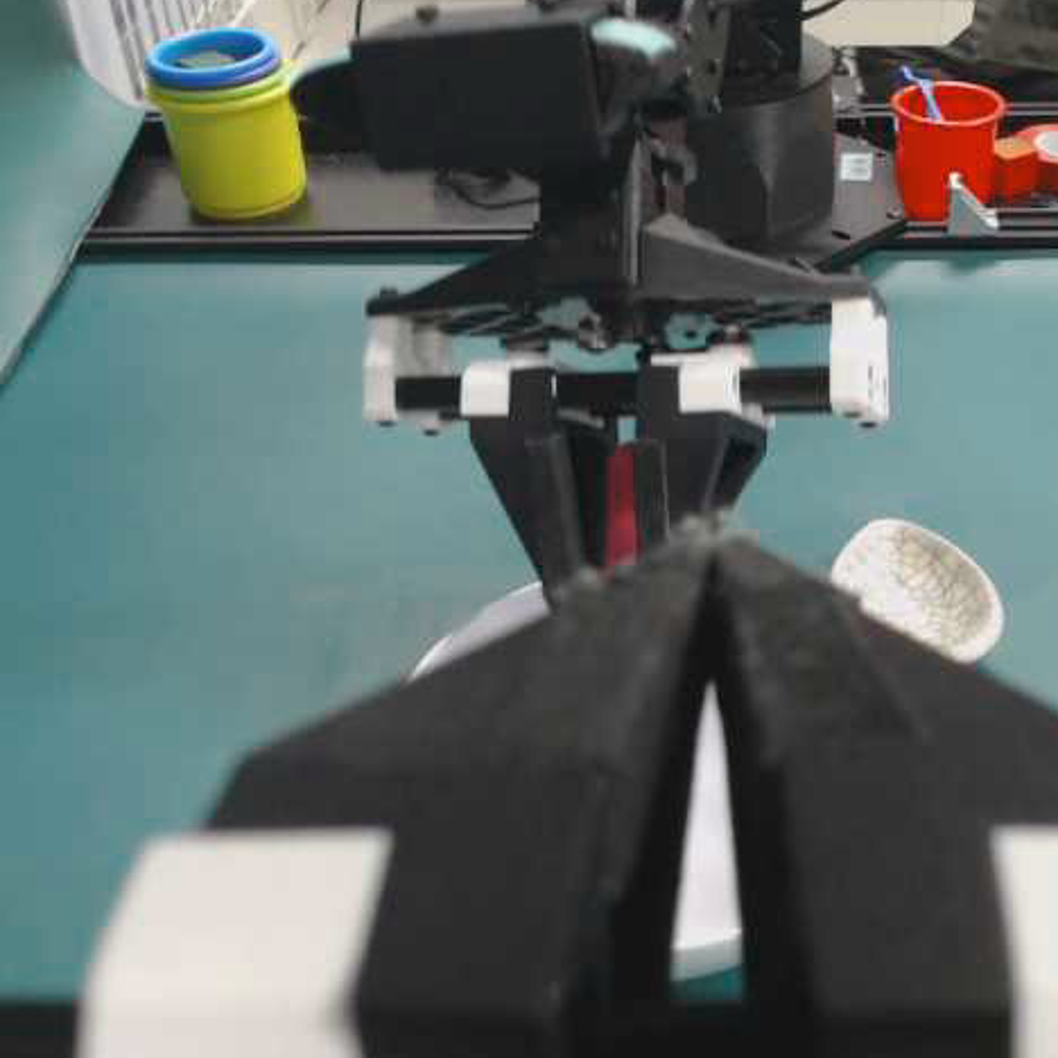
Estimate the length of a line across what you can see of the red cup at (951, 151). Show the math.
True size ≈ 5.5 cm
Edge pixels: (896, 151), (993, 151)
Apparent size = 993 − 896 = 97 px
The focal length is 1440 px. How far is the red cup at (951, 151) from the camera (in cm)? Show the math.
Distance = focal length × true size ÷ apparent size = 1440 × 5.5 ÷ 97 = 81.6 cm
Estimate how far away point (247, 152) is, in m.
0.808
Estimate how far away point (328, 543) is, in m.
0.595
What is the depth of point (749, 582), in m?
0.097
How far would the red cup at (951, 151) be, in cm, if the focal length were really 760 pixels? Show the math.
Distance = focal length × true size ÷ apparent size = 760 × 5.5 ÷ 97 = 43.1 cm
